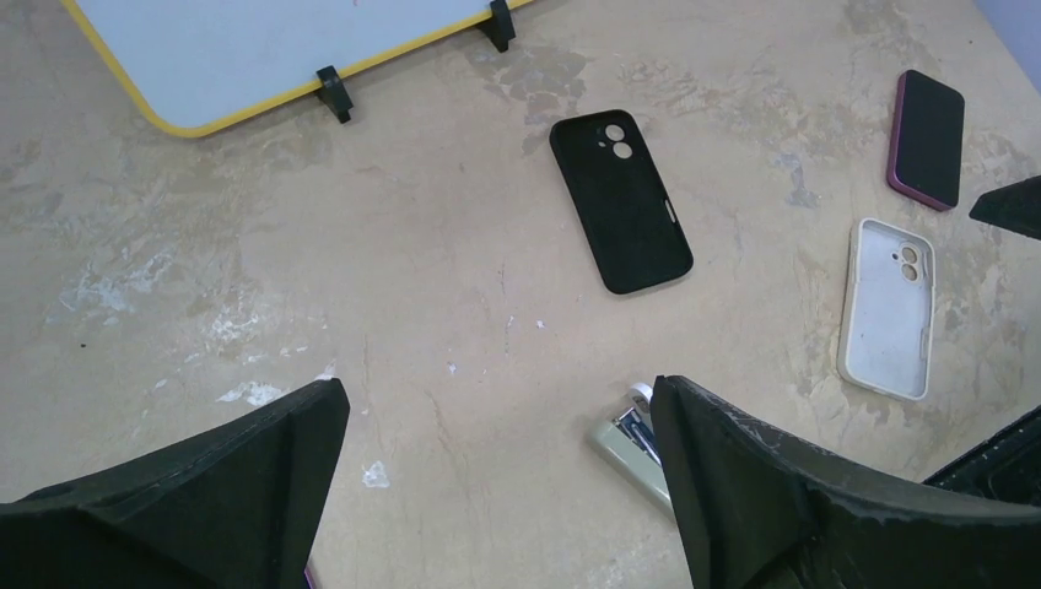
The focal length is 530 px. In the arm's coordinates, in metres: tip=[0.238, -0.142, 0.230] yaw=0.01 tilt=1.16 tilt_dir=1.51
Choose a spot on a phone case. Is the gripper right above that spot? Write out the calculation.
Phone case: pixel (886, 318)
Spot straight below the gripper: (459, 438)
Gap right in the picture: about 0.355 m
Gap up in the picture: about 0.103 m
Picture right, in the arm's axes = (cos(yaw), sin(yaw)) = (cos(0.01), sin(0.01)) = (1.000, 0.010)
Picture up, in the arm's axes = (-sin(yaw), cos(yaw)) = (-0.010, 1.000)
Move = gap right * picture right + gap up * picture up = 0.355 * (1.000, 0.010) + 0.103 * (-0.010, 1.000) = (0.354, 0.107) m
Goal = tip + move = (0.238, -0.142) + (0.354, 0.107) = (0.592, -0.035) m
Length of the move = sqrt(0.354^2 + 0.107^2) = 0.370 m
Lined up (within 0.02 m)? 0.370 >= 0.02, so no
